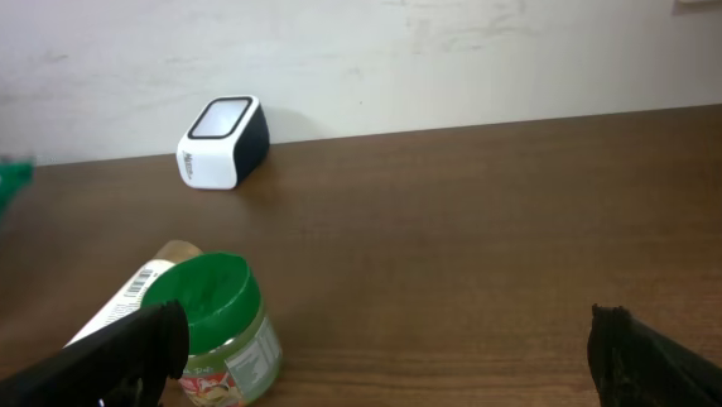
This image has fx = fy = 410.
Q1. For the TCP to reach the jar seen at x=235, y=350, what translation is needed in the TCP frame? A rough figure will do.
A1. left by 8 centimetres, then down by 12 centimetres, then forward by 11 centimetres

